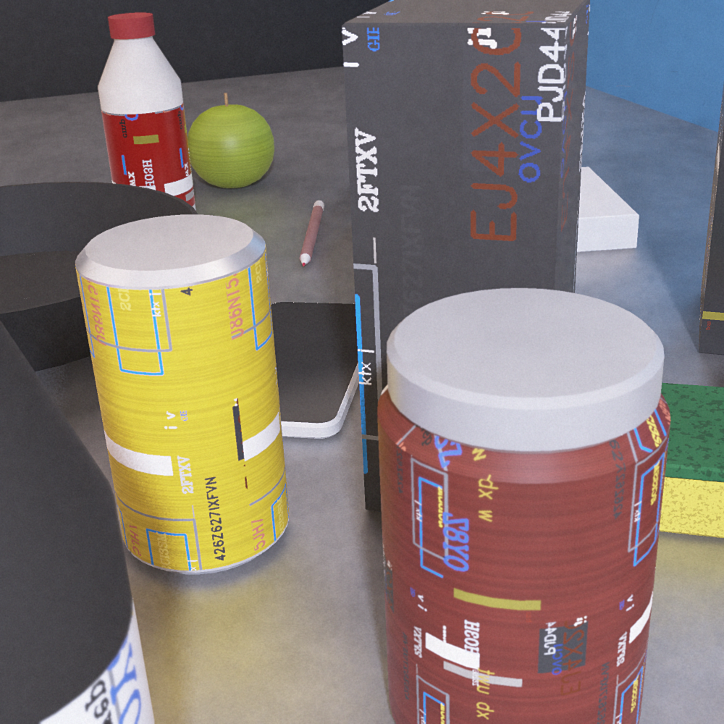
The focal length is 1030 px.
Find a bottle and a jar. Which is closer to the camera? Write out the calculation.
Bottle: at (144, 111), depth ≈ 70.3 cm
Jar: at (520, 508), depth ≈ 24.4 cm
Depths: 24.4 < 70.3
Closer: jar
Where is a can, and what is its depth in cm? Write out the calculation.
Location: (187, 389)
Edges: (165, 216), (210, 573)
Apparent size = √((210 − 165)² + (573 − 216)²) = 360 px
Real size ≈ 13.3 cm
Depth = focal length × real size / apparent size = 1030 × 13.3 / 360 = 38.1 cm
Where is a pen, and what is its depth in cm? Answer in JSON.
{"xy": [311, 233], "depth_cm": 71.2}
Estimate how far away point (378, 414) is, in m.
0.27
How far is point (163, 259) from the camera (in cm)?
34.4
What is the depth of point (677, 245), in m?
0.68
